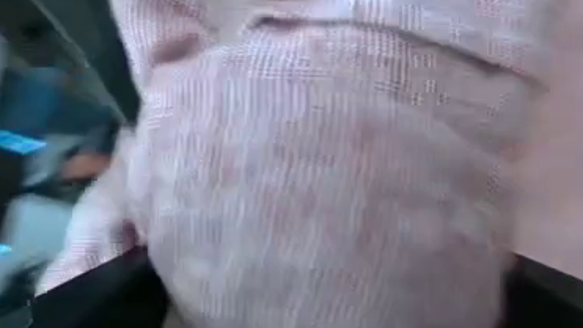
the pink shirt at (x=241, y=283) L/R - left
